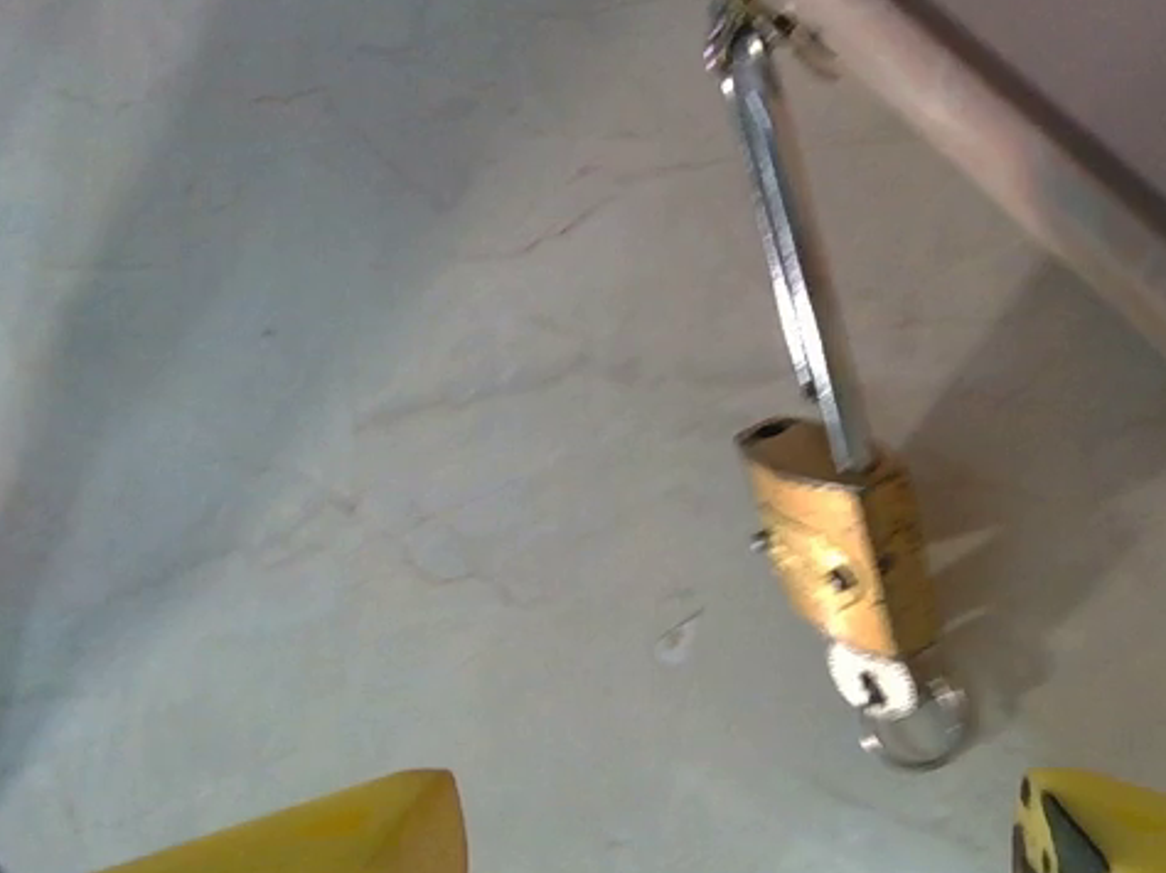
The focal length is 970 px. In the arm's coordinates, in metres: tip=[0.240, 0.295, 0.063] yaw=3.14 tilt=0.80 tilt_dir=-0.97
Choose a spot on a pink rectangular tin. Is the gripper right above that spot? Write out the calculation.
Pink rectangular tin: pixel (1127, 84)
Going straight down, the gripper lands at: (921, 756)
Error right in the image ≈ 0.035 m
Error up in the image ≈ 0.090 m
Image right, in the arm's axes = (cos(yaw), sin(yaw)) = (cos(3.14), sin(3.14)) = (-1.000, 0.002)
Image up, in the arm's axes = (-sin(yaw), cos(yaw)) = (-0.002, -1.000)
Move = error right × image right + error up × image up = 0.035 × (-1.000, 0.002) + 0.090 × (-0.002, -1.000) = (-0.035, -0.090) m
Target = tip + move = (0.240, 0.295) + (-0.035, -0.090) = (0.205, 0.205) m
Distance to move = √((-0.035)² + (-0.090)²) = 0.097 m
Lined up (within 0.02 m)? 0.097 ≥ 0.02, so no
